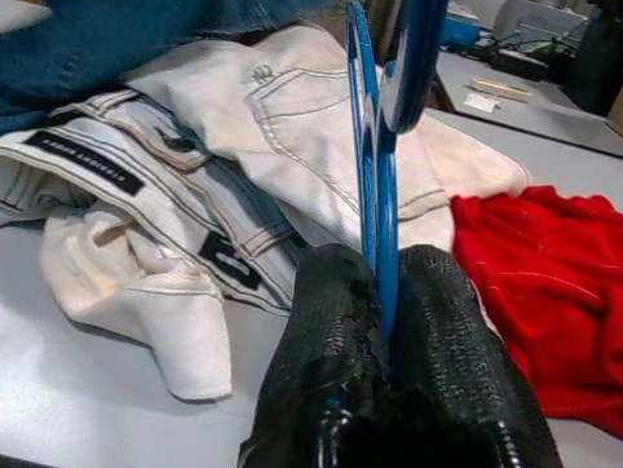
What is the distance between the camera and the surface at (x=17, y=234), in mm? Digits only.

300

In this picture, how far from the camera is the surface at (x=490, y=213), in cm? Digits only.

35.6

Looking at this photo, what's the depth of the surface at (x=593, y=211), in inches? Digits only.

12.8

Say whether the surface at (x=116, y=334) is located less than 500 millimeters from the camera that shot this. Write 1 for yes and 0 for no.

1

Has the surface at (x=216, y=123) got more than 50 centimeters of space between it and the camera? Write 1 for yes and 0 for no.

0

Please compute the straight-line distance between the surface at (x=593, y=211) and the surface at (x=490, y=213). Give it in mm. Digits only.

65

